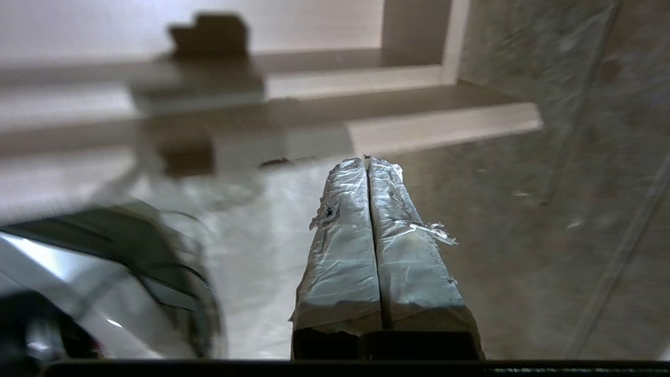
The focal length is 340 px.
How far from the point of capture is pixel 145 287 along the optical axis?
1.638ft

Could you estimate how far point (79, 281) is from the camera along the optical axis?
42.3cm

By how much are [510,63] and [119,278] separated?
1.853ft

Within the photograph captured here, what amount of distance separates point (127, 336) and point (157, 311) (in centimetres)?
4.9

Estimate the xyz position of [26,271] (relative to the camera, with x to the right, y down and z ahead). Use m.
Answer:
(-0.368, 0.097, 0.388)

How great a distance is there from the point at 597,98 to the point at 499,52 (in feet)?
0.366

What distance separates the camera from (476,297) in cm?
52.9

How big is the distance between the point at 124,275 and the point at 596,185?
0.581m

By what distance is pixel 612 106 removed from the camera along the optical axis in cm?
29.1

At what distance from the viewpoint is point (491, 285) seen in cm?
49.3

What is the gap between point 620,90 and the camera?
28.4 cm

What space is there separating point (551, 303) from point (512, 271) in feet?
0.194

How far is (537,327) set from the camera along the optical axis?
430 mm

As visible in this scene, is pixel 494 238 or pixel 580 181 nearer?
pixel 580 181

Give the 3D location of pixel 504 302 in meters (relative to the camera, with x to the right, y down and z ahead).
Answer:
(0.237, 0.162, 0.476)

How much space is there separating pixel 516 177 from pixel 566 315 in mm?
171

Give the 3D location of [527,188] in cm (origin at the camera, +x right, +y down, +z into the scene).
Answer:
(22.3, -0.1, 39.3)

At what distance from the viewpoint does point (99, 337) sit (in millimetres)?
469

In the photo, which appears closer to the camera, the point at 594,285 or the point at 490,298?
the point at 594,285

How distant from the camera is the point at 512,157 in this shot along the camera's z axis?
1.294 feet

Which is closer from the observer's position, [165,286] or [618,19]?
[618,19]
